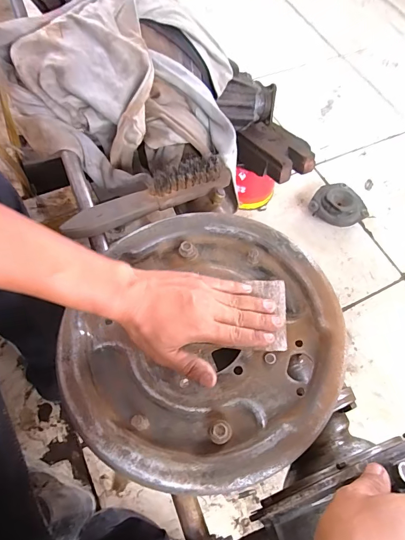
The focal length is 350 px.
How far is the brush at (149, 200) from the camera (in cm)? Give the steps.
Edge pixels: (62, 233), (225, 166)
Real size across the line of sight: about 23.4 cm
Size in the image = sqrt((225 - 62)^2 + (233 - 166)^2) = 176 px
Depth = focal length * real size / size in the image = 350 * 23.4 / 176 = 46.5 cm
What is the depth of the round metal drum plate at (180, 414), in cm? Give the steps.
Edge pixels: (57, 352), (346, 352)
Real size across the line of sight: about 31.3 cm
Size in the image = 346 - 57 = 289 px
Depth = focal length * real size / size in the image = 350 * 31.3 / 289 = 37.9 cm
